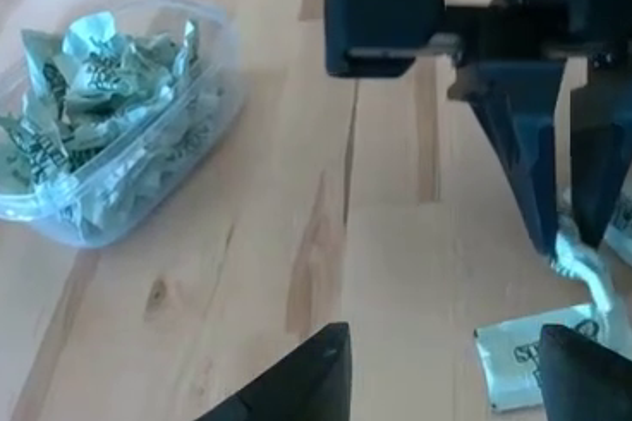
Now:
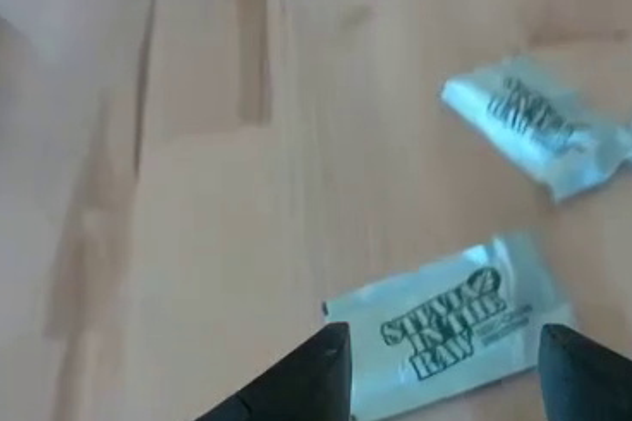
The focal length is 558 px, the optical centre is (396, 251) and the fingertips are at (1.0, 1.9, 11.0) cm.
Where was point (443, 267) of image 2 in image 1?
[559, 315]
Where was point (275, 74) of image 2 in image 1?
[443, 169]
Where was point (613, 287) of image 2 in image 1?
out of view
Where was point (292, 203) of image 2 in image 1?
[453, 261]
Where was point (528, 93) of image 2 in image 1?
[627, 201]
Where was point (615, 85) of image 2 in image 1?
out of view
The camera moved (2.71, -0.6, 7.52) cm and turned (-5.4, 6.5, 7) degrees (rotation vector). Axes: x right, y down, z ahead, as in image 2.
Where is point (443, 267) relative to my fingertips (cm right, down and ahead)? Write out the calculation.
Match in image 1: (559, 315)
Lens distortion: small
With the camera's turn undone = (559, 315) rotated by (5.4, -6.5, -7) degrees = (495, 245)
Disparity in x = 495 − 443 = 52 px
Pixels from centre = 495 − 396 = 99 px
Depth = (focal length × move right − pixels from centre × move ahead) / disparity = (558 × 2.71 − 99 × 7.52) / 52 = (1512.18 − 744.48) / 52 = 767.7 / 52 = 14.8 cm
Right of the camera = (x − centre x) × depth / focal length = (443 − 396) × 14.8 / 558 = 1.2 cm
Down from the camera = (y − centre y) × depth / focal length = (267 − 251) × 14.8 / 558 = 0.4 cm
Offset = (right, down, depth) − fingertips = (1.2, 0.4, 14.8) − (1.0, 1.9, 11.0) = (0.2, -1.5, 3.8) cm
Between the fingers? no
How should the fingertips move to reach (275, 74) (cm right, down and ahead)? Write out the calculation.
Match in image 1: (443, 169)
Lens distortion: small
With the camera's turn undone = (443, 169) rotated by (5.4, -6.5, -7) degrees = (366, 113)
Disparity in x = 366 − 275 = 91 px
Pixels from centre = 366 − 396 = -30 px
Depth = (focal length × move right − pixels from centre × move ahead) / disparity = (558 × 2.71 − (-30) × 7.52) / 91 = (1512.18 − (-225.6)) / 91 = 1737.78 / 91 = 19.1 cm
Right of the camera = (x − centre x) × depth / focal length = (275 − 396) × 19.1 / 558 = -4.1 cm
Down from the camera = (y − centre y) × depth / focal length = (74 − 251) × 19.1 / 558 = -6.1 cm
Offset = (right, down, depth) − fingertips = (-4.1, -6.1, 19.1) − (1.0, 1.9, 11.0) = (-5.1, -8.0, 8.1) cm
Between the fingers? no
